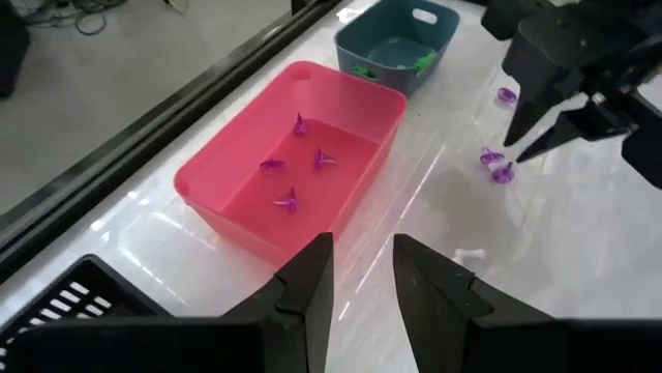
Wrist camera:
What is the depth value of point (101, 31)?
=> 205.8 centimetres.
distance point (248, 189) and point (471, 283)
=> 27.5 centimetres.
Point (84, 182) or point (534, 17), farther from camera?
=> Point (84, 182).
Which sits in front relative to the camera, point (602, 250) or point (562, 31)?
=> Point (562, 31).
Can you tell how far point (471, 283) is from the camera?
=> 7.1 centimetres.
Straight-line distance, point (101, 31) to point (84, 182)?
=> 233.6 centimetres.
